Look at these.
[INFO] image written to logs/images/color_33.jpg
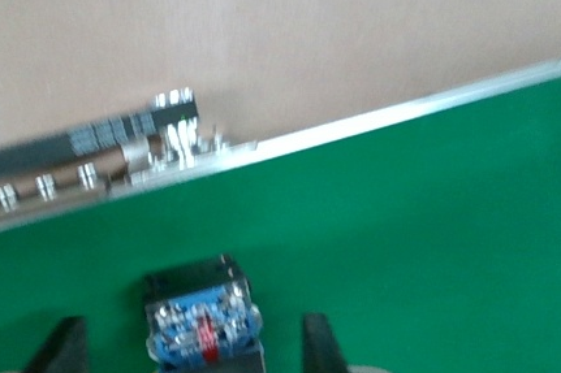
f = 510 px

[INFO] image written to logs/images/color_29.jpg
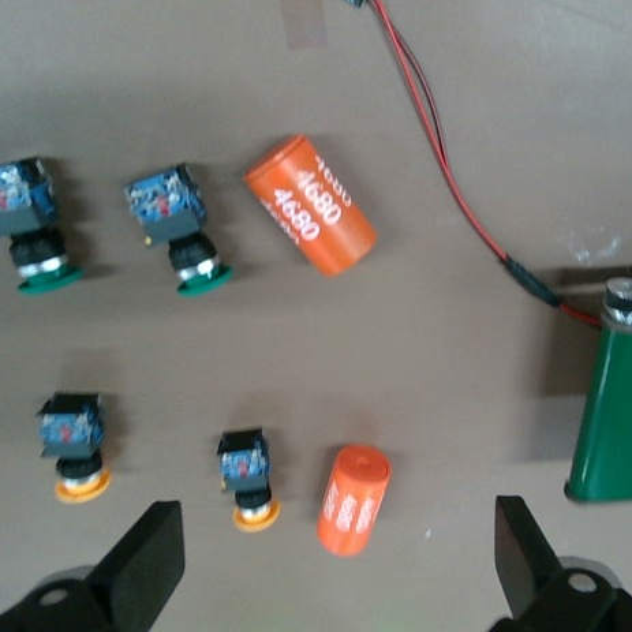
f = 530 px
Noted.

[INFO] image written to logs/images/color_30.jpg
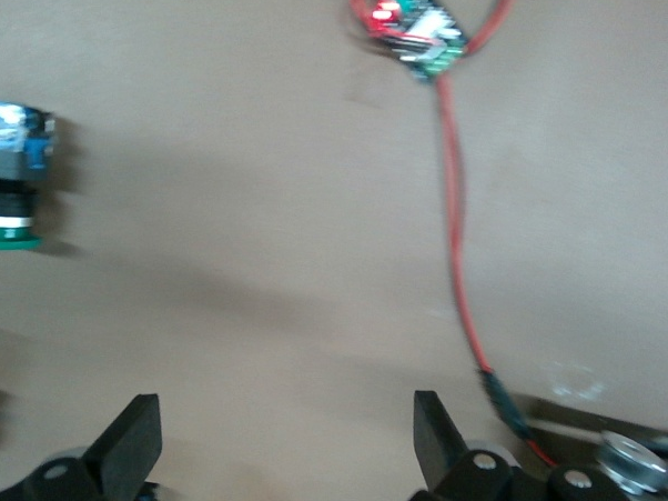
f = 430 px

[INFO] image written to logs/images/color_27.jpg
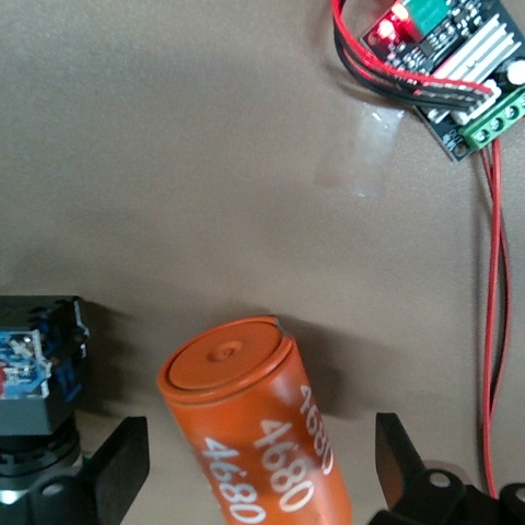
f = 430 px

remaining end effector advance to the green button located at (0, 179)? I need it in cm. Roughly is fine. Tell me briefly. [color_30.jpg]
About 7 centimeters.
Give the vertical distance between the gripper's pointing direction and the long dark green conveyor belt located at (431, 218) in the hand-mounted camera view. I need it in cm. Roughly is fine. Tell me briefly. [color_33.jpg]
Target offset 3 centimeters up.
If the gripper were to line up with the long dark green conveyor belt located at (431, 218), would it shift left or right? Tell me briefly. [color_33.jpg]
Right!
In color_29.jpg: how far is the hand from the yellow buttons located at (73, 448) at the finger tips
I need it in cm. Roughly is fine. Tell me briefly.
31 centimeters in a straight line.
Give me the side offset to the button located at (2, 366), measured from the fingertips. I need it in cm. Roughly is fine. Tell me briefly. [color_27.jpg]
Looks like 8 centimeters left.
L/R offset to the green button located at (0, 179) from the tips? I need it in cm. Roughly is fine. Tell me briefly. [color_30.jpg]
Something like 16 centimeters left.
